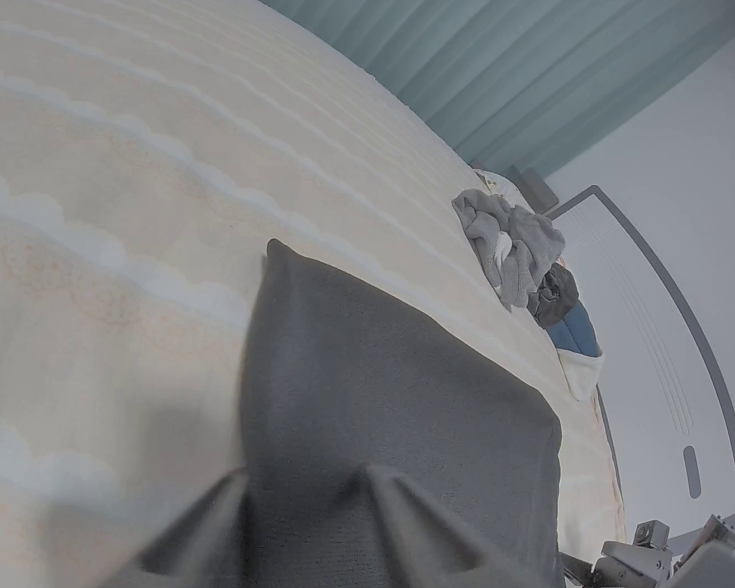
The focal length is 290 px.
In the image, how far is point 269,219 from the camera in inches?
5.97

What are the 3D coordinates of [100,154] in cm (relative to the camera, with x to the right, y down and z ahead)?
(-11.9, -7.0, 9.4)

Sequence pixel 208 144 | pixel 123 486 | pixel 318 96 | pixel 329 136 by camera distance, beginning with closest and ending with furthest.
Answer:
pixel 123 486 → pixel 208 144 → pixel 329 136 → pixel 318 96

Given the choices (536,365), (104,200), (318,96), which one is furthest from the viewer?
(536,365)

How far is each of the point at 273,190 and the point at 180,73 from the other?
140 millimetres

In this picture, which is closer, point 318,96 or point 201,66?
point 201,66

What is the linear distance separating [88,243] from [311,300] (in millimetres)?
96

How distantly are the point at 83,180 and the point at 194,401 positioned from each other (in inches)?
4.18

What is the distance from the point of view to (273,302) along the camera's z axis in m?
0.12

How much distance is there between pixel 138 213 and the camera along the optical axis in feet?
0.32

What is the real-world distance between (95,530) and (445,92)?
5.294ft

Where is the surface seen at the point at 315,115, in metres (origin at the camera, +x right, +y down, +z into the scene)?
(-0.049, -0.194, 0.289)

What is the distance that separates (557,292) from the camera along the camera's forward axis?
0.54 metres

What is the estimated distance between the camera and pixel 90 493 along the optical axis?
44mm

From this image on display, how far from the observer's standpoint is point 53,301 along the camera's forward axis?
59 millimetres

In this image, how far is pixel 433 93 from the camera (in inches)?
48.31

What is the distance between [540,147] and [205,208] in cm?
186.7

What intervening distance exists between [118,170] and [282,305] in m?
0.10

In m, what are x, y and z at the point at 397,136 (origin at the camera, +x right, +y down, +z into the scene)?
(0.062, -0.288, 0.511)

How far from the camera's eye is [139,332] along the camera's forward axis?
0.08 meters

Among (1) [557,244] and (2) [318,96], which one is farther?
(1) [557,244]

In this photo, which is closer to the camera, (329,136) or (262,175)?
(262,175)

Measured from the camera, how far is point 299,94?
11.79 inches
